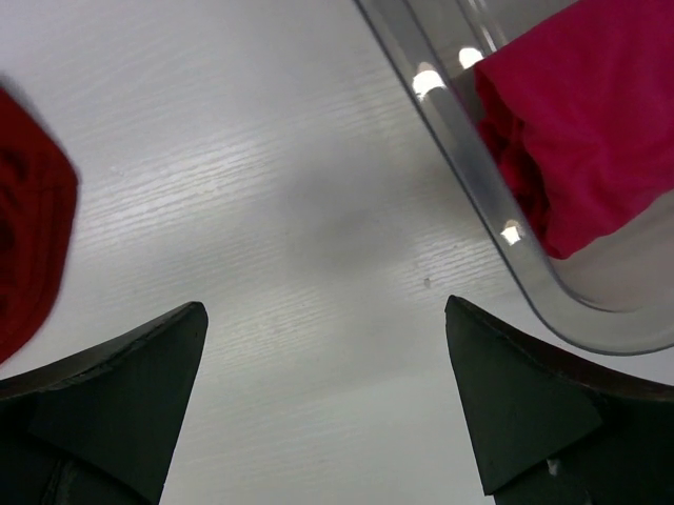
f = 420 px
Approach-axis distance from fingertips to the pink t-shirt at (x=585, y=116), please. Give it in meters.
around 0.058 meters
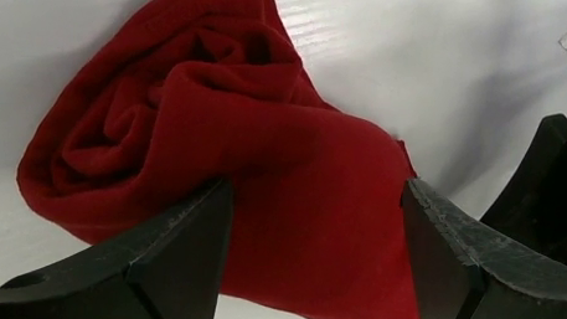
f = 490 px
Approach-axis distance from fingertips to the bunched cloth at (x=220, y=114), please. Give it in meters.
around 0.011 meters
